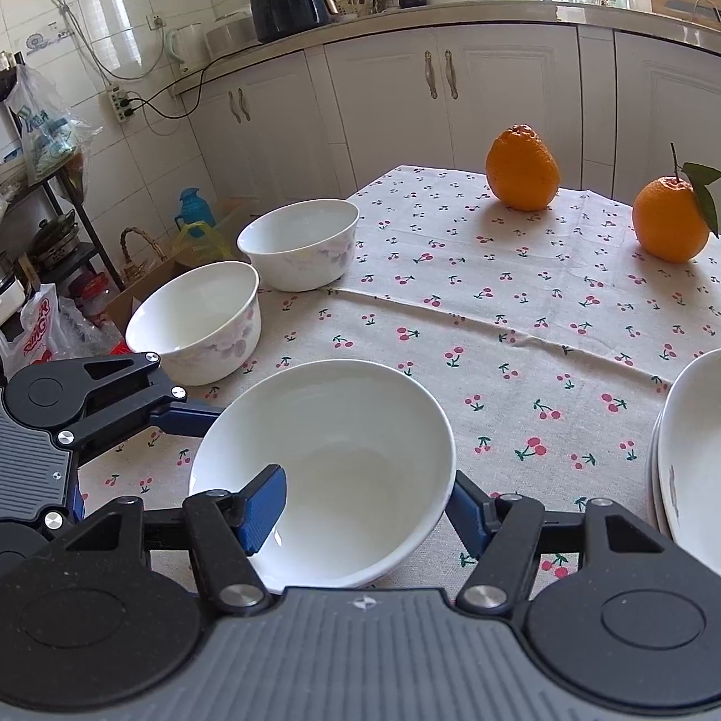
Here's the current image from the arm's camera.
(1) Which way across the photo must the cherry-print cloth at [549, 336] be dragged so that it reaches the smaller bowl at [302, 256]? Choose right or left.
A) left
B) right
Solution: A
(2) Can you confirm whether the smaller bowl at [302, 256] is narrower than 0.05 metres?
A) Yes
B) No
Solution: B
